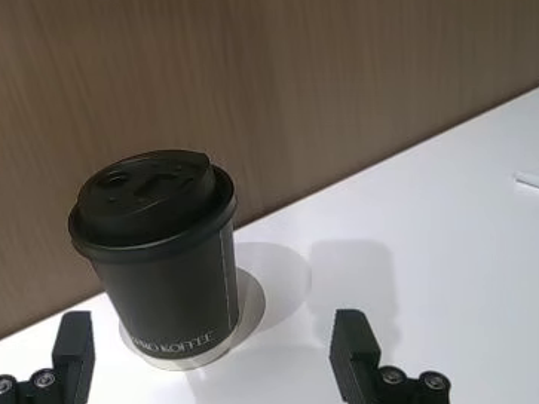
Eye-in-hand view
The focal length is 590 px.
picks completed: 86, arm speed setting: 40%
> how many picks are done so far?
86 picks have been completed.
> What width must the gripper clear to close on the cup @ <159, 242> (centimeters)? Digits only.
7.1
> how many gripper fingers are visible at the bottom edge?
Two gripper fingers are visible.
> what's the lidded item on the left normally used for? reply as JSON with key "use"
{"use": "holding hot drinks such as coffee"}
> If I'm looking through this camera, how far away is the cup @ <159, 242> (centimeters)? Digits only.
27.3
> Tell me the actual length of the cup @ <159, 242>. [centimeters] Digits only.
11.5
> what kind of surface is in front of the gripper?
Smooth white tabletop
